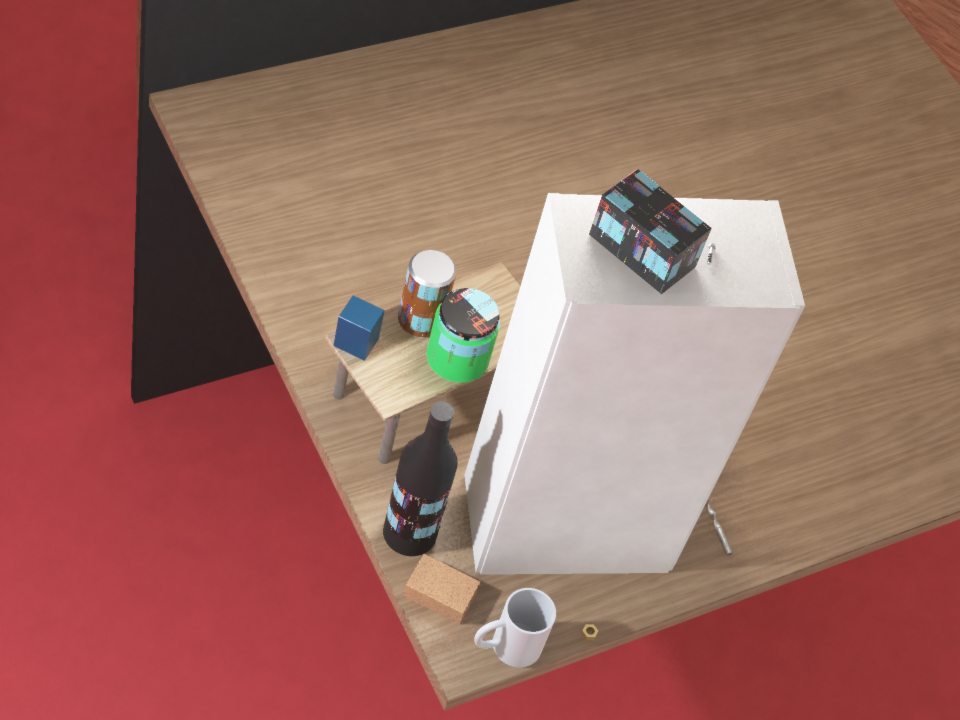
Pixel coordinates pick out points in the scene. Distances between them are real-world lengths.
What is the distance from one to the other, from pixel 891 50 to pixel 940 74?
0.319 ft

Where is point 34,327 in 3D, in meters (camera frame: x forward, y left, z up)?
(3.741, 0.901, 0.066)

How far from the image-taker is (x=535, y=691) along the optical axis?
3448mm

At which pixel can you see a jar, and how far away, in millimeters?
(463, 335), 2475 millimeters

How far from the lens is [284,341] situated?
273.4 cm

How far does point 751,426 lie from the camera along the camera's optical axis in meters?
2.79

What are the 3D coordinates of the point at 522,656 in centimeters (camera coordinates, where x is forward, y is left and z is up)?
(245.7, -5.6, -39.4)

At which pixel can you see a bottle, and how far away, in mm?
[422,486], 2412 mm

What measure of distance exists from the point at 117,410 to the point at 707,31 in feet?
4.47

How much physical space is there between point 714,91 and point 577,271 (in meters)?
1.20

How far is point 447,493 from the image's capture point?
245.4 cm

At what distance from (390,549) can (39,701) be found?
103.1 cm

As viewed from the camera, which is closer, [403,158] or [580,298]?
[580,298]

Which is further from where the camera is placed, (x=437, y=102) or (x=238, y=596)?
(x=238, y=596)

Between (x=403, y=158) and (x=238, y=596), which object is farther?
(x=238, y=596)

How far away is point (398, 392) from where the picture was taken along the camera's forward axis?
2535 mm

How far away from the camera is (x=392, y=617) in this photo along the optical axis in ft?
11.45

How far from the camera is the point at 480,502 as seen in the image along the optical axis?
2.53 metres

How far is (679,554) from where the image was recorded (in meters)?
2.58
